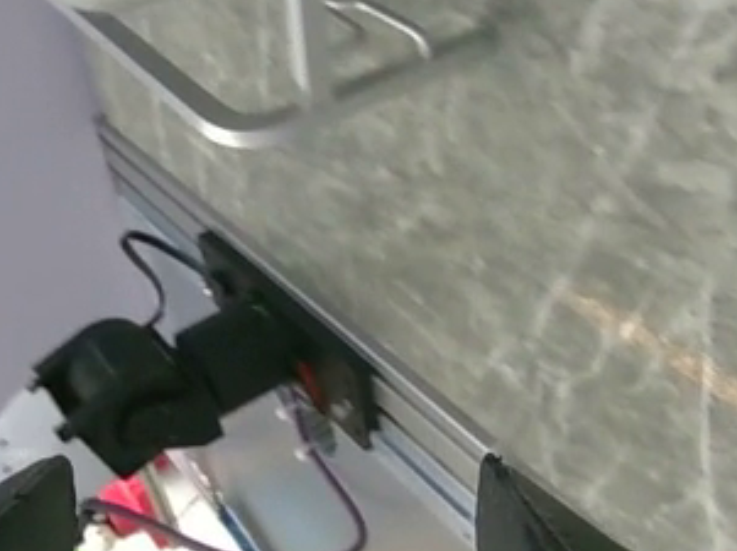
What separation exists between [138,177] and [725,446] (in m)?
0.563

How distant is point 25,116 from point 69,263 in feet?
0.457

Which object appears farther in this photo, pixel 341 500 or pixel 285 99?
pixel 341 500

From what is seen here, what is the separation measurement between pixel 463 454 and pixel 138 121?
374 millimetres

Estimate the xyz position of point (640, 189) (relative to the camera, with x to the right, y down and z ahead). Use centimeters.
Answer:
(8.0, -2.5, 29.3)

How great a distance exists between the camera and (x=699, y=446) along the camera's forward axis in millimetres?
323

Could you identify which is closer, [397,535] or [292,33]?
[292,33]

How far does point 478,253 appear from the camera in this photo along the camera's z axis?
386 millimetres

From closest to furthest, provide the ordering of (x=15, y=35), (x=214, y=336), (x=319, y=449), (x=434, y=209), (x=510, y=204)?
(x=510, y=204) → (x=434, y=209) → (x=214, y=336) → (x=319, y=449) → (x=15, y=35)

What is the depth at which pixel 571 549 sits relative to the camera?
0.338ft

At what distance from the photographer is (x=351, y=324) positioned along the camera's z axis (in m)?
0.532

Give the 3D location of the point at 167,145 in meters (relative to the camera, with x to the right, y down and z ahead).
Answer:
(-0.141, -0.090, 0.676)

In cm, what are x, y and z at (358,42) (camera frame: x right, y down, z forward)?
(-0.5, -9.2, 39.4)

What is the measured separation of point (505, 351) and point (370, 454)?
207 mm

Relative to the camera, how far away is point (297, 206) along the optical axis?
524mm

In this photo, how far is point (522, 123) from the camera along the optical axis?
32.7 cm

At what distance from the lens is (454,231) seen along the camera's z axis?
15.56 inches

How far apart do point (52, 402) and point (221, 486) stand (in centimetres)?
54.1

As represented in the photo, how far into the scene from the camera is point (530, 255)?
1.170ft

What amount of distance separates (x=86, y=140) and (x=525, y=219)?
1.792 ft

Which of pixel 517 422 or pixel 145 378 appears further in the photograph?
pixel 145 378

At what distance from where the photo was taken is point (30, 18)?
73.3 centimetres

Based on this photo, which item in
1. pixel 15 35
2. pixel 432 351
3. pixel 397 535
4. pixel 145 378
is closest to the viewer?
pixel 432 351
